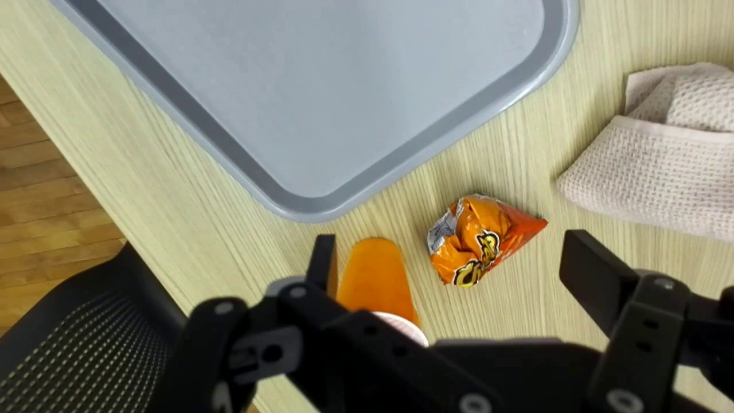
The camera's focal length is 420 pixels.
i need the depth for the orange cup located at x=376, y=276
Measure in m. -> 0.37 m
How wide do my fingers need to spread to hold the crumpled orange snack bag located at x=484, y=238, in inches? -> 3 in
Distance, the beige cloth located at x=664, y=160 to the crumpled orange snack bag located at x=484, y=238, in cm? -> 14 cm
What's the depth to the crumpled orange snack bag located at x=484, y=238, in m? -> 0.36 m
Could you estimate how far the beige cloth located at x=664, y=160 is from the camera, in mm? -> 305 mm
